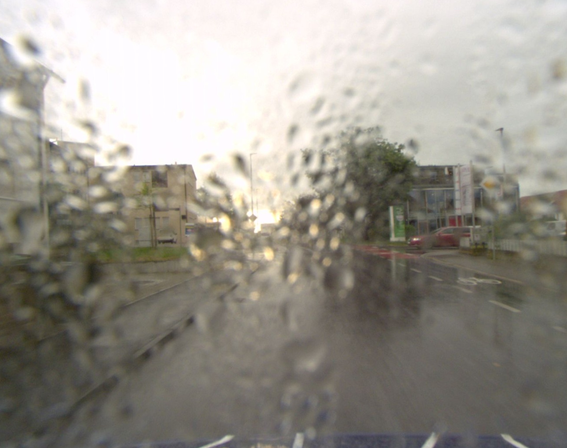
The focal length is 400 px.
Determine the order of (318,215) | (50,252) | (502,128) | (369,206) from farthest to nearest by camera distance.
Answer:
(318,215)
(369,206)
(502,128)
(50,252)

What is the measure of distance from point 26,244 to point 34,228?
0.65m

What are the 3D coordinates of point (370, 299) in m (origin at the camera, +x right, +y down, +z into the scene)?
(1.84, 1.59, 8.28)

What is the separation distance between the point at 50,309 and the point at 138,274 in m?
8.09

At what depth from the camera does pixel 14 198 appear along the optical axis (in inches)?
528

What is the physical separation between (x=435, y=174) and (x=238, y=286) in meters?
41.4

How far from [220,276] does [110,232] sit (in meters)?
5.50

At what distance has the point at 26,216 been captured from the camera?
13.6m

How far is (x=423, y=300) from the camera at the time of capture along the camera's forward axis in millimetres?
7969

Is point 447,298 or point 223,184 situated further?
point 223,184

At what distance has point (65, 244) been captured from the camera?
15677 millimetres

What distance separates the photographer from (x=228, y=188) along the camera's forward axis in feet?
102

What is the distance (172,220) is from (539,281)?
5370cm

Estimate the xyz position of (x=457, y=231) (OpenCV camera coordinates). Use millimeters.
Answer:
(11113, 497, 24838)

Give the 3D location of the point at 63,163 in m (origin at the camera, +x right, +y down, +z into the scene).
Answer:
(-24.94, -6.84, 47.15)

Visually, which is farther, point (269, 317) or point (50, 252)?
point (50, 252)

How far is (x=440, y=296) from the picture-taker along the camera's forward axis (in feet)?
27.2

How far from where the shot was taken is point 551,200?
75.3m

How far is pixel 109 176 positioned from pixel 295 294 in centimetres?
5506

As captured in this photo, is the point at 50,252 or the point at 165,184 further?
the point at 165,184

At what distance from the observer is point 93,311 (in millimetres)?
7843

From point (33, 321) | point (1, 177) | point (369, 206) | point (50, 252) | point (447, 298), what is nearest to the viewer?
point (33, 321)

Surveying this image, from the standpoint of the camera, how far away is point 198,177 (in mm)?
71026
